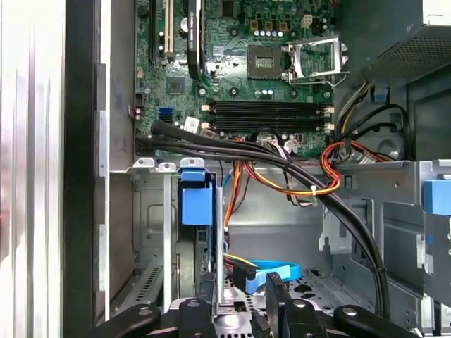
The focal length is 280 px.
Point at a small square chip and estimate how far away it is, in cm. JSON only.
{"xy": [174, 82], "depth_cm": 34.0}
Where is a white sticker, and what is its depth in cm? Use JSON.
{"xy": [192, 123], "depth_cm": 27.2}
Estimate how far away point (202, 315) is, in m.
0.099
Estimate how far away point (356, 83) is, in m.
0.349
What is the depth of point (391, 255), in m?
0.242
